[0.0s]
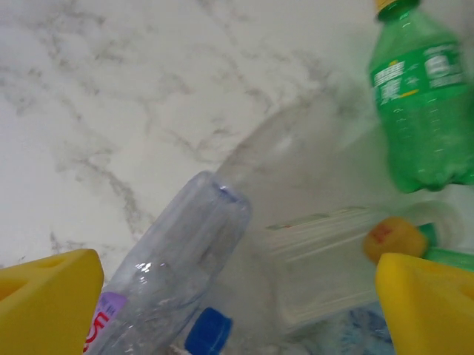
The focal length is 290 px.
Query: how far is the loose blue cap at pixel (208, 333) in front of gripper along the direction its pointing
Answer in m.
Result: 0.040
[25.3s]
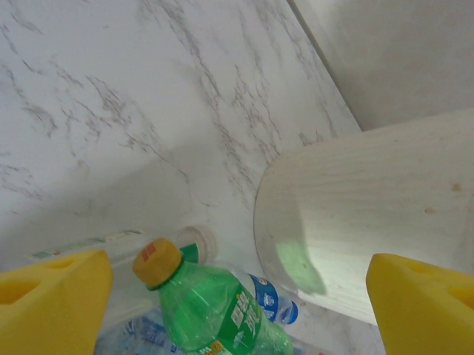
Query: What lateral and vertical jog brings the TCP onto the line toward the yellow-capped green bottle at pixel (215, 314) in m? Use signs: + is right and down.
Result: [-0.016, 0.101]
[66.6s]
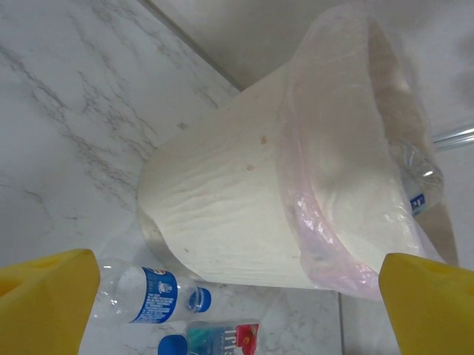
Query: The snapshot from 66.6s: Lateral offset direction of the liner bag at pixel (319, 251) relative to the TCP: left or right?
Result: right
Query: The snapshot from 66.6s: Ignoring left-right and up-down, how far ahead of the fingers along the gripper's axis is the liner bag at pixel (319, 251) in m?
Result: 0.089
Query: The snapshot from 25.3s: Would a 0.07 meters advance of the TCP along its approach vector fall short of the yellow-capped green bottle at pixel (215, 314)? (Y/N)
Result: N
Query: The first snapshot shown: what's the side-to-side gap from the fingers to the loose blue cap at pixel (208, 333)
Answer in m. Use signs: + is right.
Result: -0.019
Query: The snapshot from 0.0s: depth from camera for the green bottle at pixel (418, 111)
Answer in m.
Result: 0.198
